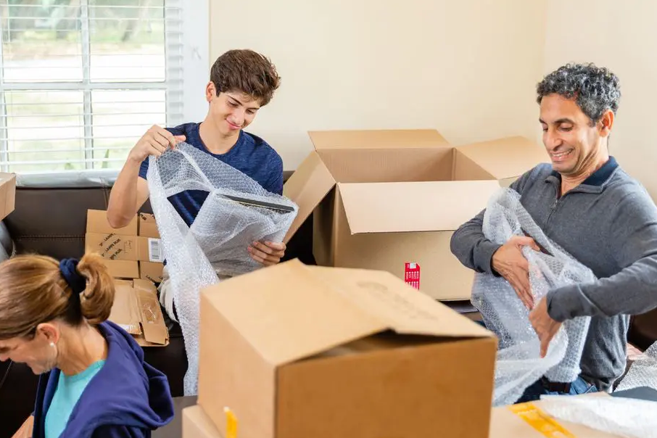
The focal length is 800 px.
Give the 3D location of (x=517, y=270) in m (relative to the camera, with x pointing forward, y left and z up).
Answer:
(1.87, -0.44, -0.12)

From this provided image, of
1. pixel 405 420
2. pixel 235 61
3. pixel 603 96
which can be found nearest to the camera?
pixel 405 420

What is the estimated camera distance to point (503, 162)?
293cm

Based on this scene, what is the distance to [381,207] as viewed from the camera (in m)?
2.51

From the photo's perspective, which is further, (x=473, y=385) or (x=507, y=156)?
(x=507, y=156)

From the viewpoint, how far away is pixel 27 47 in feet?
10.0

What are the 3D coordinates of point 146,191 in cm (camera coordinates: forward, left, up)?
(252, 58, 9)

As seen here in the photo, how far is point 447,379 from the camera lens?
1027 mm

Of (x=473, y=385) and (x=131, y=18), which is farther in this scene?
(x=131, y=18)

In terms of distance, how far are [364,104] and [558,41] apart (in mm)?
892

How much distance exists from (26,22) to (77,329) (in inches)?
72.5

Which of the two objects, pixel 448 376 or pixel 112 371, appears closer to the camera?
pixel 448 376

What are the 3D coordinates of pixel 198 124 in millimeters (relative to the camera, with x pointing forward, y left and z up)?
(2645, 432, 314)

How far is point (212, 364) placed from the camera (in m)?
1.13

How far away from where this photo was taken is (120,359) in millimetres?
1620

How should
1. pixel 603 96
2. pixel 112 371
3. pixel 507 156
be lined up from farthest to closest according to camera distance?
pixel 507 156, pixel 603 96, pixel 112 371

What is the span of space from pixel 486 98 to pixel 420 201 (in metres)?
1.17

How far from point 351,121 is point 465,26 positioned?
0.65 metres

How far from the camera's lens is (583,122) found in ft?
6.31

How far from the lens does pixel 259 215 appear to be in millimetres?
2302

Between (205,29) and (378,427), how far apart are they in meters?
2.44

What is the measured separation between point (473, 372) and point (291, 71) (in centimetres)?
239

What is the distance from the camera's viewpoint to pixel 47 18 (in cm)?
305
